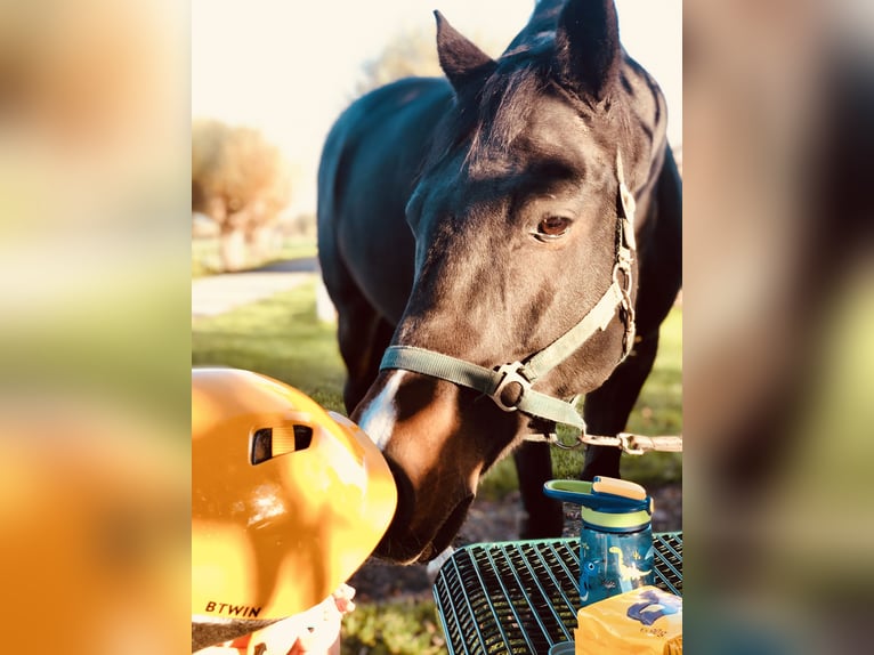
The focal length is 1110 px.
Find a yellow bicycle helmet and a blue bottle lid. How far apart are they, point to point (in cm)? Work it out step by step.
Yellow bicycle helmet: at (276, 496), depth: about 86.6 cm
Blue bottle lid: at (605, 502), depth: about 108.8 cm
Difference across the image: about 29.3 cm
Depth difference = 108.8 - 86.6 = 22.2 cm
Total distance = sqrt(difference across the image^2 + depth difference^2) = sqrt(29.3^2 + 22.2^2) = 36.8 cm
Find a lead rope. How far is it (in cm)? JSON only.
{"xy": [616, 442], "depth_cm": 113.1}
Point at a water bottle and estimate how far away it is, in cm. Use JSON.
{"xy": [611, 534], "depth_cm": 108.0}
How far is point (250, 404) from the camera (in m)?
0.89
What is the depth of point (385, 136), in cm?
152.4
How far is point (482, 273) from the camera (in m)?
1.07
